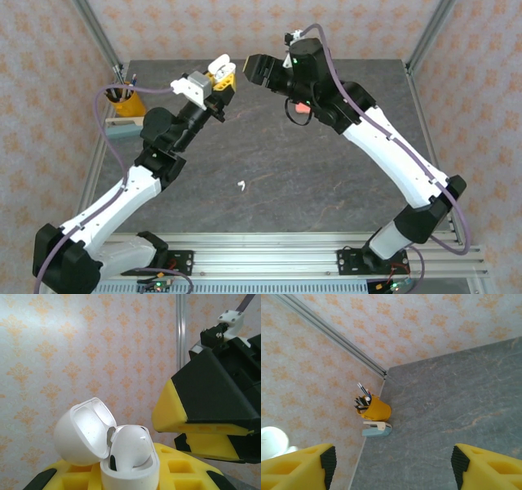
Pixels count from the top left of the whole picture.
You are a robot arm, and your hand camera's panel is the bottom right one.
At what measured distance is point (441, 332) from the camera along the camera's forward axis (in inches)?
21.83

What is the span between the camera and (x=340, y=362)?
0.74m

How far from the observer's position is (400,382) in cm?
74.8

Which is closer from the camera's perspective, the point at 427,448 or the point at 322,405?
the point at 427,448

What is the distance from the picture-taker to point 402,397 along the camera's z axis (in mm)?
695

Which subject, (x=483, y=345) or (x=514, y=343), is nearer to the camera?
(x=514, y=343)

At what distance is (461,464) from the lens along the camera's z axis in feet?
0.27

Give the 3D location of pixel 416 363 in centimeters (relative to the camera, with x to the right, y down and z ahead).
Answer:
(10.7, -12.7, 73.8)

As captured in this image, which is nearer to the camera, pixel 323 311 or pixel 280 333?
pixel 280 333

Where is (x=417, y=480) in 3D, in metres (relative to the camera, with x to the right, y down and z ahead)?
(0.075, 0.272, 0.478)

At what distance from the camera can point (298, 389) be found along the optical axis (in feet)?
1.99

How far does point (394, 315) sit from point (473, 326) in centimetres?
25.8

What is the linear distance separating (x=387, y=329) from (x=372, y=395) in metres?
0.26

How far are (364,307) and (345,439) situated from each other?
21.83 inches

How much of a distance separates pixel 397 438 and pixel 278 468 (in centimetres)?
56.1

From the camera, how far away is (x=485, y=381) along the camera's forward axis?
485mm

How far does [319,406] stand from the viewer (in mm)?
656
